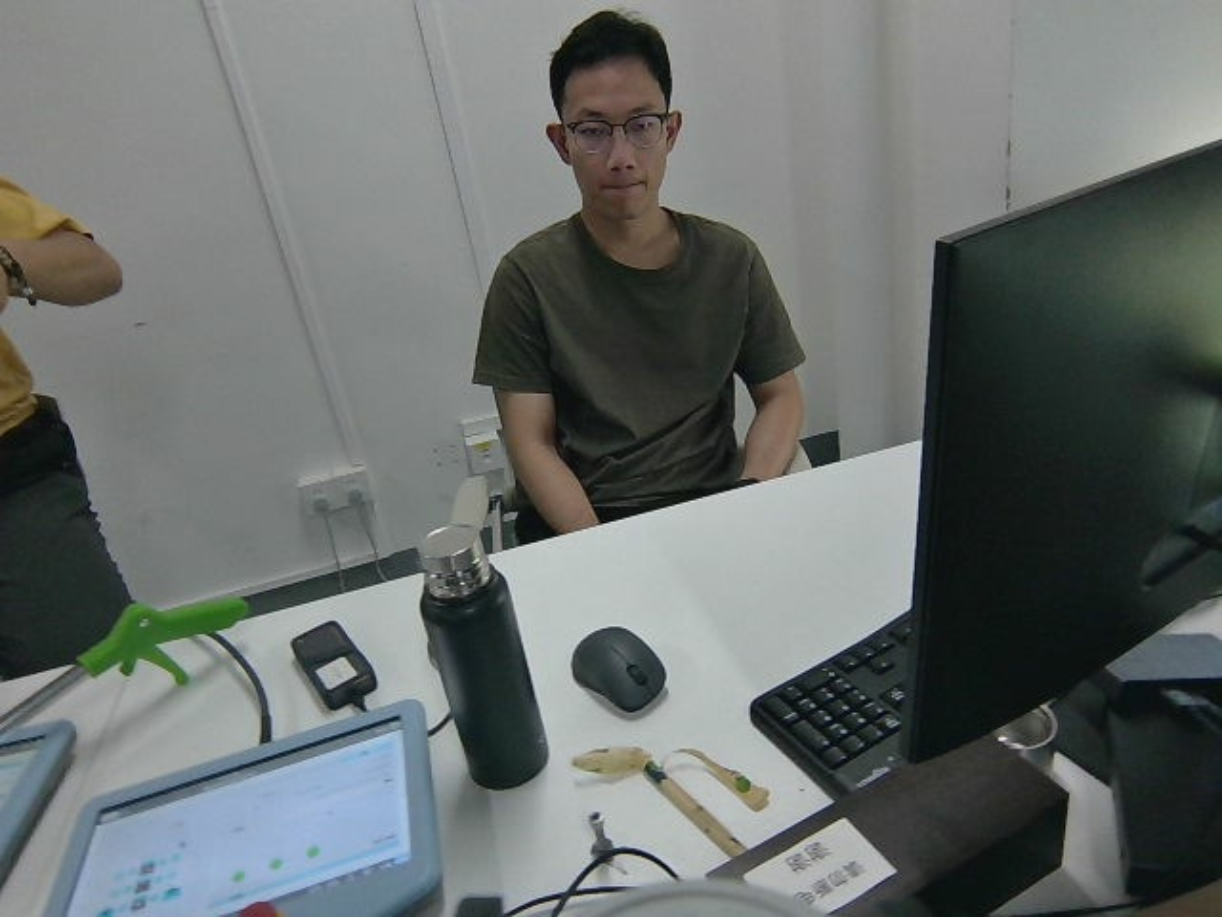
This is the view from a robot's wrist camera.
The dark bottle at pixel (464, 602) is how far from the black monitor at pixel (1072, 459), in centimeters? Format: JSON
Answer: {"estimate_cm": 41.9}
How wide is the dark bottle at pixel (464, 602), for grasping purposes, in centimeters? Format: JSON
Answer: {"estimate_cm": 6.6}
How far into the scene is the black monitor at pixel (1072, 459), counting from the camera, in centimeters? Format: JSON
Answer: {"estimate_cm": 46.1}
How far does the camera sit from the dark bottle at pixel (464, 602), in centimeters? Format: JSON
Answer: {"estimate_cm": 66.3}
